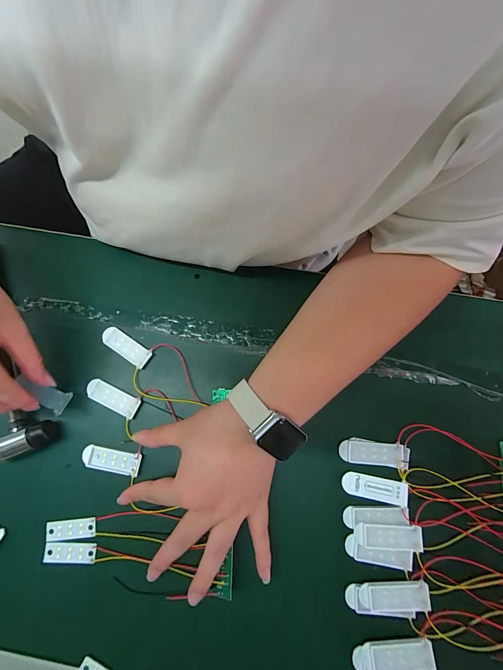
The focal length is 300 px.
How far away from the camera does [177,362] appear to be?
31.5 centimetres

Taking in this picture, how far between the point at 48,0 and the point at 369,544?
42.5 centimetres

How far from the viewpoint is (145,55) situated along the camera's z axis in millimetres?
156

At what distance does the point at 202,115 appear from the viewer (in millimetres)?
165

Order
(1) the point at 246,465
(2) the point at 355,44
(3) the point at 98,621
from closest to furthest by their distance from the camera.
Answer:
(2) the point at 355,44 < (1) the point at 246,465 < (3) the point at 98,621

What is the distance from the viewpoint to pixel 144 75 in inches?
6.52

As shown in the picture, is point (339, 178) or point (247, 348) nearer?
point (339, 178)

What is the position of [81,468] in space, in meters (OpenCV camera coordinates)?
(-0.166, 0.130, 0.297)

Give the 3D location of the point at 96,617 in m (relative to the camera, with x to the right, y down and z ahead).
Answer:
(-0.138, 0.253, 0.272)

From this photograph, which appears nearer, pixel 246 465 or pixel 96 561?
pixel 246 465

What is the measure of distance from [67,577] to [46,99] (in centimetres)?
37.9

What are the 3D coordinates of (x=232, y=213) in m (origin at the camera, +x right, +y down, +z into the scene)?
(-0.013, -0.088, 0.219)

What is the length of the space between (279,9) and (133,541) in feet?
1.24

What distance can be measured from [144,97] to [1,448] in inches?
12.22

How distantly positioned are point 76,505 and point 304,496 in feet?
0.71

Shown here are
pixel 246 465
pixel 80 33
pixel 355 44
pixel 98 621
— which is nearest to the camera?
pixel 355 44

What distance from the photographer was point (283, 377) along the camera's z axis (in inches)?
9.29

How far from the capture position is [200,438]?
249mm

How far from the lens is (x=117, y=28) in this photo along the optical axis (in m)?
0.15

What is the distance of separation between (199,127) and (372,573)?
1.236ft

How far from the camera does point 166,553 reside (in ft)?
0.88

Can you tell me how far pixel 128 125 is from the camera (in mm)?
198

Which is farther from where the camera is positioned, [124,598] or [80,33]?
[124,598]
